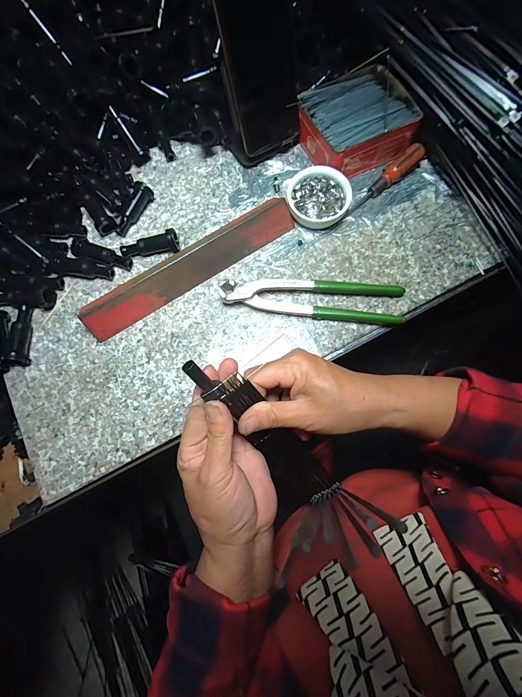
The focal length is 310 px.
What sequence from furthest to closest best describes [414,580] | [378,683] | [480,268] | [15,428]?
[480,268], [15,428], [414,580], [378,683]

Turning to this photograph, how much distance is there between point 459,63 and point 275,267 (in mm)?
281

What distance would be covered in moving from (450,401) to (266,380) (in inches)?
6.05

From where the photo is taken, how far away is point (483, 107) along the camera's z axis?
1.042 feet

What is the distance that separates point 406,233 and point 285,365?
0.25 metres

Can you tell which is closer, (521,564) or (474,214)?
(521,564)

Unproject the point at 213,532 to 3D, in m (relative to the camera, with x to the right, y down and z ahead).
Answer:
(-0.033, 0.130, 0.221)

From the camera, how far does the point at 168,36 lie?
1.227ft

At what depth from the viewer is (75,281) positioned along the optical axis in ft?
1.20

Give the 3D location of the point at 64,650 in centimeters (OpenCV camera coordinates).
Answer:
(-61.7, 94.8, 97.8)

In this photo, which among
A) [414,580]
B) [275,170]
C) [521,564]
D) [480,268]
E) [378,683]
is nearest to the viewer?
[378,683]

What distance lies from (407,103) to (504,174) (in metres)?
0.15

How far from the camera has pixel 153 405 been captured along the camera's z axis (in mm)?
326

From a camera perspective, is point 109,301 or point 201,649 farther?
point 109,301

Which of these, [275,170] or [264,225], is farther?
[275,170]

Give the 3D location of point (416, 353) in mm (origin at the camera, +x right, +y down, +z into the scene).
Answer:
(447, 15, 895)

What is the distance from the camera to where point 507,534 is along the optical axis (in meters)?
0.20

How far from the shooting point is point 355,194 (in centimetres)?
38.9

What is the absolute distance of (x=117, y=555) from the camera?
1.02 m

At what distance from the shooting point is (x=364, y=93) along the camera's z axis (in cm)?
38.2

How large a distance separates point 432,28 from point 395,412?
0.40 meters

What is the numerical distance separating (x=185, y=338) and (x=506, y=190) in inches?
14.97

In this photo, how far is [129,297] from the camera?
0.34 metres
